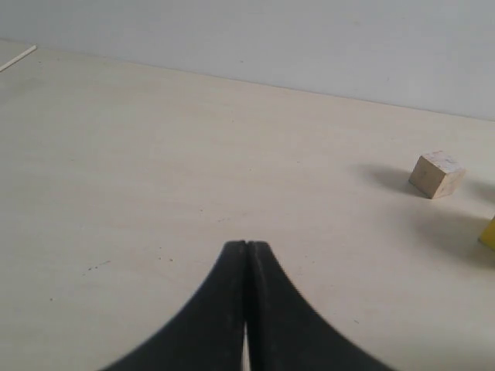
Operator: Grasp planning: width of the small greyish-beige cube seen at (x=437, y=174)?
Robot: roughly 55 mm
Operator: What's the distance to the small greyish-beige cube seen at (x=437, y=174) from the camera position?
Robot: roughly 449 mm
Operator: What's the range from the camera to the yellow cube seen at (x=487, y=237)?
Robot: roughly 401 mm
